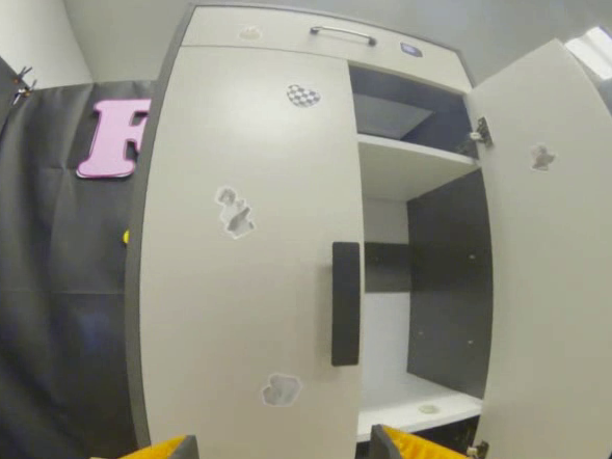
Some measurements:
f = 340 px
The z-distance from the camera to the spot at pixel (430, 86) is 53.0 cm.
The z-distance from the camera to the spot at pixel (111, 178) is 84.9 cm.
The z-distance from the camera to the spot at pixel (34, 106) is 81.5 cm.
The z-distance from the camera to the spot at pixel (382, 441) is 11.9 cm.
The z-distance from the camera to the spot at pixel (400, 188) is 66.1 cm.
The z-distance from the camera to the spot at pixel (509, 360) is 40.8 cm.
